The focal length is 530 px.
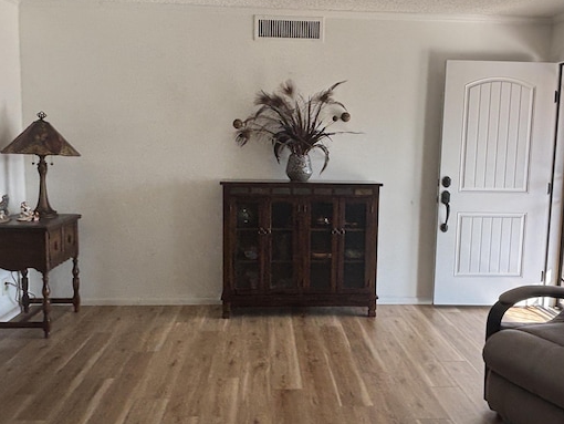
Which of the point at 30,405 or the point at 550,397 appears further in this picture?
the point at 30,405

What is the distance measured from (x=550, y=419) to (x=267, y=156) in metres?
2.89

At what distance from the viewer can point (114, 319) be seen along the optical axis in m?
4.14

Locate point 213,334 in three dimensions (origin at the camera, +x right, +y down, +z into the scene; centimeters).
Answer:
(-49, 88, 381)

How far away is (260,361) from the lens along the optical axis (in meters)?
3.32

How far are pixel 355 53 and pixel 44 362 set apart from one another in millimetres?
3244

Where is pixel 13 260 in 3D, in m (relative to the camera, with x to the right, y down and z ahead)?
(-1.82, 0.33, 3.64)

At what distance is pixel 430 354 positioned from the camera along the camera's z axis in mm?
3438

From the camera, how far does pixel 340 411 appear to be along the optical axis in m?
2.68

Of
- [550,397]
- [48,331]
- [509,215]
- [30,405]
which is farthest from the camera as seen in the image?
[509,215]

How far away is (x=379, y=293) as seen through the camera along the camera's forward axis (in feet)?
15.1

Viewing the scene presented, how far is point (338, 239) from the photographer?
414 centimetres

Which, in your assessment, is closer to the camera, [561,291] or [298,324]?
[561,291]

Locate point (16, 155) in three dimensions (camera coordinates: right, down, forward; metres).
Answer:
(-2.11, -0.45, 4.26)

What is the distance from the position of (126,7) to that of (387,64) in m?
2.17

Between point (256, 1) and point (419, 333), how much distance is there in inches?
111

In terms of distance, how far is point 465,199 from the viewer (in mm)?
4406

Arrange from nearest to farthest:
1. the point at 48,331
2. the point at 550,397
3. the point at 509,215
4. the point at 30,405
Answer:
the point at 550,397 < the point at 30,405 < the point at 48,331 < the point at 509,215

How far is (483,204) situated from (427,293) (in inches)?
36.0

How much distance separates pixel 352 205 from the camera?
4.14 m

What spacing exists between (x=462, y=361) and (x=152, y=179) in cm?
276

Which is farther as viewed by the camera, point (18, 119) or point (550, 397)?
point (18, 119)

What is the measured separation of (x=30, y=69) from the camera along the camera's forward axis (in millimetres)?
4280
